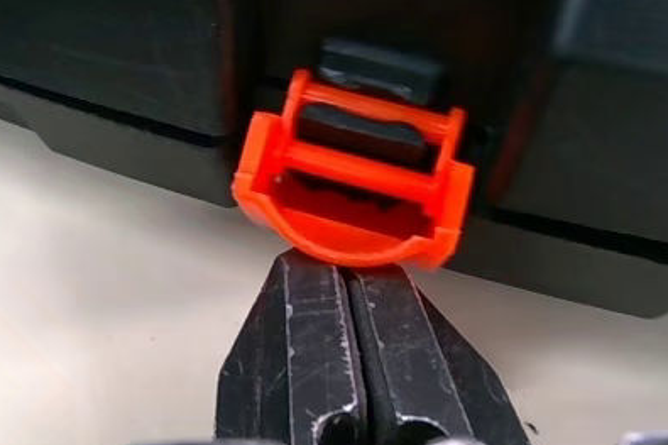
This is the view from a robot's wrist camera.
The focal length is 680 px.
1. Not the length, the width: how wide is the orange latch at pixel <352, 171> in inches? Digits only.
1.1
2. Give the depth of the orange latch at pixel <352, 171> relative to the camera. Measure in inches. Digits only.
3.2
